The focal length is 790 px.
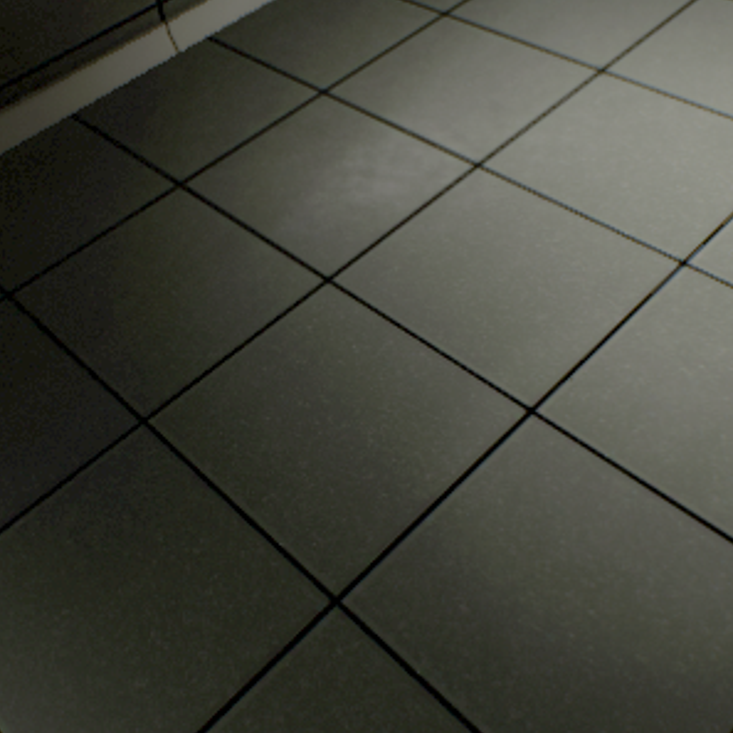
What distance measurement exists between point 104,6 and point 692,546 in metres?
1.86

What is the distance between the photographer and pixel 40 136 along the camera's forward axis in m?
2.03

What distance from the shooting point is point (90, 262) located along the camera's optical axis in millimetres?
1721

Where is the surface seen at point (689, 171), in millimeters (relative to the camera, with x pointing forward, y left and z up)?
(1897, -695, 430)

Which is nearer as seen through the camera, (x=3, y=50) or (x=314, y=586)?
(x=314, y=586)

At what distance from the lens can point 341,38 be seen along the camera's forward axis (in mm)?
2302

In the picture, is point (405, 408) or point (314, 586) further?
point (405, 408)

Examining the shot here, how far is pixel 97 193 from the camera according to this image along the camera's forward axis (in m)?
1.88

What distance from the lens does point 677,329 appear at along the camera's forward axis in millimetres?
1601

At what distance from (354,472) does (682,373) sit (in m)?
0.62

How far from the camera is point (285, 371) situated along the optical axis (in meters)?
1.53

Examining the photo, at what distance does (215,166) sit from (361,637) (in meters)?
1.22

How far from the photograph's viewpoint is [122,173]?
192 centimetres

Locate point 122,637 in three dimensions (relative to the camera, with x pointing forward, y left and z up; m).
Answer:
(1.19, 0.39, -0.43)

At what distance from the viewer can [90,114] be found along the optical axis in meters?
2.09

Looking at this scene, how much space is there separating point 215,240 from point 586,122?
3.10ft

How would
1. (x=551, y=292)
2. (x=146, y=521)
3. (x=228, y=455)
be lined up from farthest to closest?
(x=551, y=292) > (x=228, y=455) > (x=146, y=521)

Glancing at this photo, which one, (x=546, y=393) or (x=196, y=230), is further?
(x=196, y=230)

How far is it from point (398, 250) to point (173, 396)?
1.94 feet

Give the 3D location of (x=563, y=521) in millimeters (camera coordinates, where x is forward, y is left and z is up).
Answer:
(1339, -305, -252)

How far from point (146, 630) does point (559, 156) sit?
1.40 metres

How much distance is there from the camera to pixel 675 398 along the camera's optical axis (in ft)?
4.92

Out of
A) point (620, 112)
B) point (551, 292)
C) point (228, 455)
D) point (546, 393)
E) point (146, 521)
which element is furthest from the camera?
point (620, 112)
